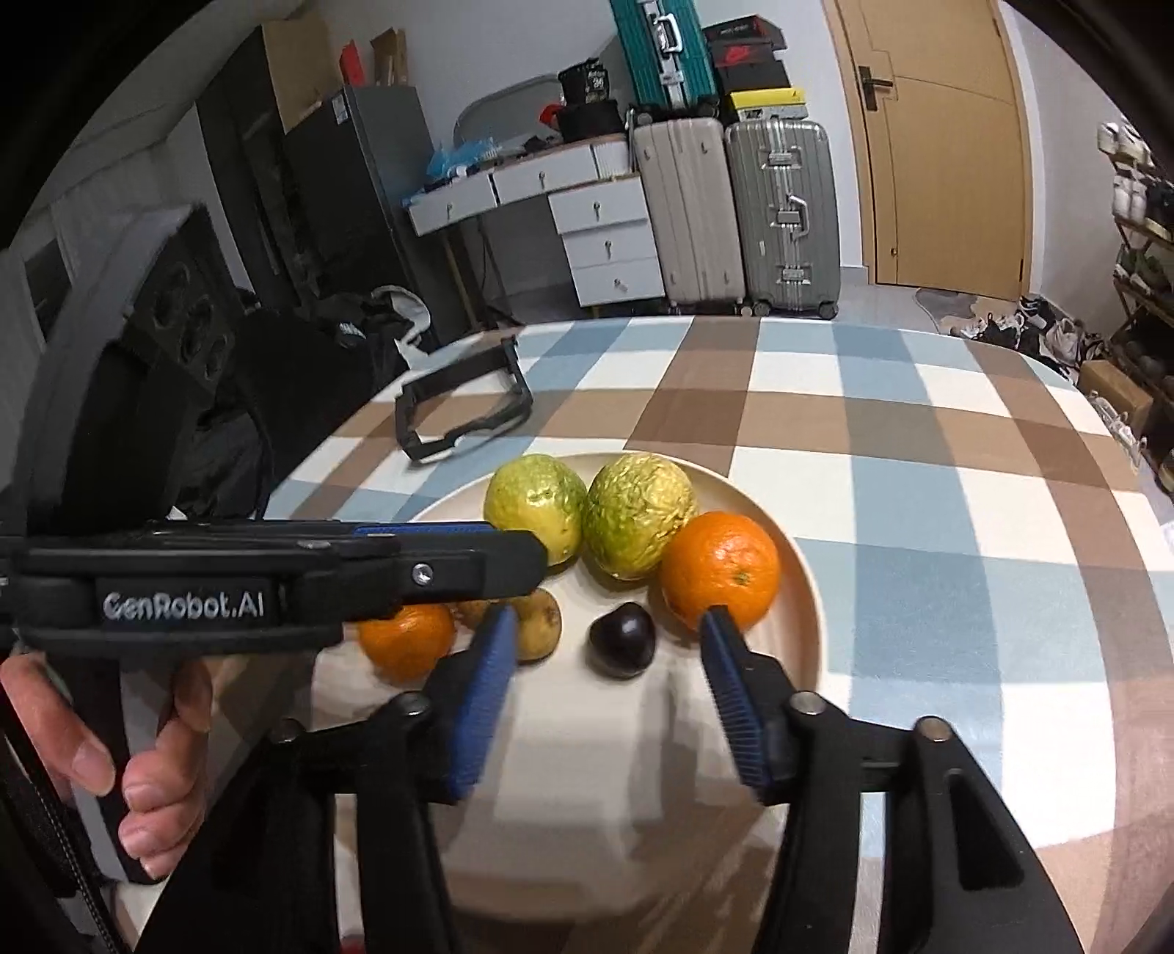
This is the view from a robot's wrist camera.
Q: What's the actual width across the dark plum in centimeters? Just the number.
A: 2.4
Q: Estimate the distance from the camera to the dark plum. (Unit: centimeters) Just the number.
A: 14.5
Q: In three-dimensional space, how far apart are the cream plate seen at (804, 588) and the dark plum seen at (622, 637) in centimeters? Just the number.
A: 6.3
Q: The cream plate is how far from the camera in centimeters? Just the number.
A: 13.9
